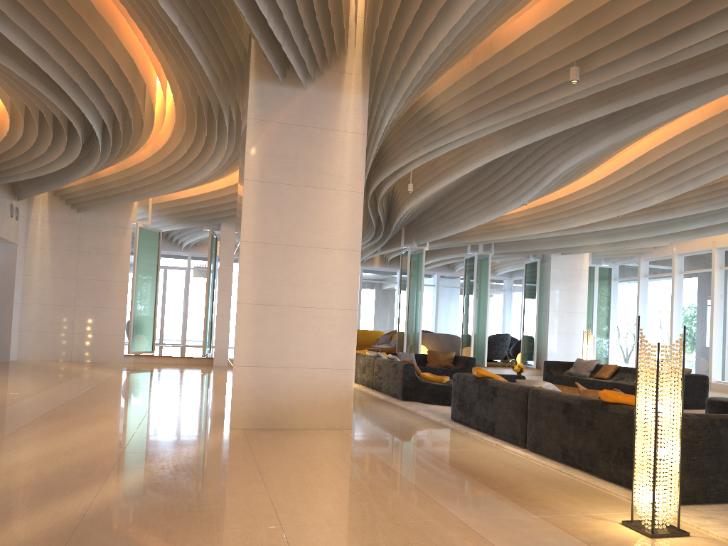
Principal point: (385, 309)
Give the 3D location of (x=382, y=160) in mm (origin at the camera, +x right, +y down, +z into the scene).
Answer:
(-59, -2370, 10020)

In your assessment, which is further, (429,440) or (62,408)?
(62,408)

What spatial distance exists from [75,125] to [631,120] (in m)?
6.96

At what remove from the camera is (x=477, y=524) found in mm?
3474

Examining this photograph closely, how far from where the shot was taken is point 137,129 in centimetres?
1016

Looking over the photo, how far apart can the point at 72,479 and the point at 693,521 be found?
12.5 ft

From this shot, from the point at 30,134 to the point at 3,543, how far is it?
9313mm

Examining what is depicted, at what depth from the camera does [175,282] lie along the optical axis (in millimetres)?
22553

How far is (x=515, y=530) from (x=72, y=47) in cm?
616

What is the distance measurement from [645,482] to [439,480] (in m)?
1.43

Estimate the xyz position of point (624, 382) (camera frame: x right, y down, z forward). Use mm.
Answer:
(4458, 1371, 11774)

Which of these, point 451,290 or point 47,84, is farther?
point 451,290

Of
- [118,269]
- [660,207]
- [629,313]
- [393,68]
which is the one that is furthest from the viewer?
[629,313]

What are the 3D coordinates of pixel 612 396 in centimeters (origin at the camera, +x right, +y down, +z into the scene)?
(167, 64, 465)

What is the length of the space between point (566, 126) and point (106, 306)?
39.0ft

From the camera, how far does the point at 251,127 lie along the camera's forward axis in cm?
638

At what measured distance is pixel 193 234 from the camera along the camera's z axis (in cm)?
1850

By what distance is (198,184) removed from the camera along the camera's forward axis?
12.4 m

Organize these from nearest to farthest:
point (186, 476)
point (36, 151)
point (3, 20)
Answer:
1. point (186, 476)
2. point (3, 20)
3. point (36, 151)

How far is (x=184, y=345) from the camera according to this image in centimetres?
2238

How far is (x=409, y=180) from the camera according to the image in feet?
38.6

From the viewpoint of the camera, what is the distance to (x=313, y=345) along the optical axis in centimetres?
651

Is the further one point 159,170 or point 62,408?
point 159,170
